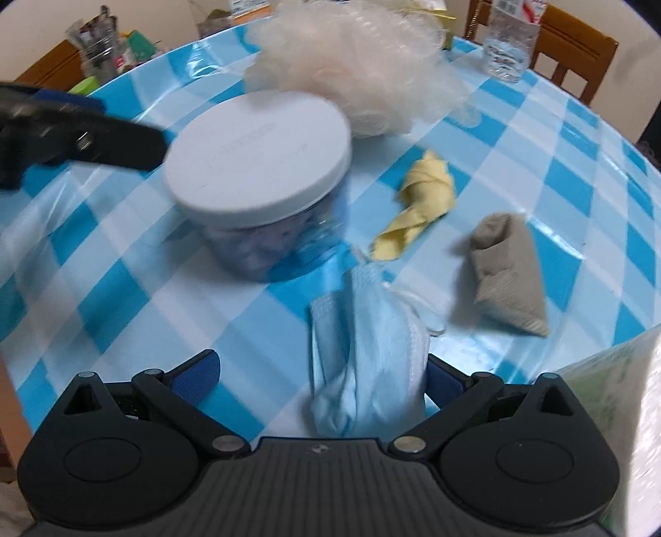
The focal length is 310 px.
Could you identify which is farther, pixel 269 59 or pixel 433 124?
pixel 433 124

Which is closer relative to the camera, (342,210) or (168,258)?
(342,210)

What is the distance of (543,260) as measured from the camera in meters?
0.176

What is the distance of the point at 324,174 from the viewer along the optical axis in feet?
0.408

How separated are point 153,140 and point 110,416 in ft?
0.297

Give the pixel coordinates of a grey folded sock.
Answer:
(508,269)

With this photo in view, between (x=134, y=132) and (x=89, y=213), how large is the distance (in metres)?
0.203

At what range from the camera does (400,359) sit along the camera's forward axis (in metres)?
0.127

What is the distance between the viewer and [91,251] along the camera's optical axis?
0.657 feet

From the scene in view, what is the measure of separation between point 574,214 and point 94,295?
15.38 inches

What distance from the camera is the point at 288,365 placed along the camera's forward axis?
0.520ft

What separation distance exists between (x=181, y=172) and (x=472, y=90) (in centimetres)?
32.2

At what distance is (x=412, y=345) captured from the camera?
131mm

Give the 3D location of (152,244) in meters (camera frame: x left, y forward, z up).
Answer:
(0.122, 0.198, 0.028)

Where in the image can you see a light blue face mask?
[364,355]

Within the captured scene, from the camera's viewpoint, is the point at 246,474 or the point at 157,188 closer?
the point at 246,474

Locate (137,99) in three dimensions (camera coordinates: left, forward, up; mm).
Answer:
(205, 252, 205)

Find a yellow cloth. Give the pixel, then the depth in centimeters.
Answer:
(422, 194), 17.9 centimeters

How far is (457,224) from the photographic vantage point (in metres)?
0.191

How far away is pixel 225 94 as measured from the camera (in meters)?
0.278
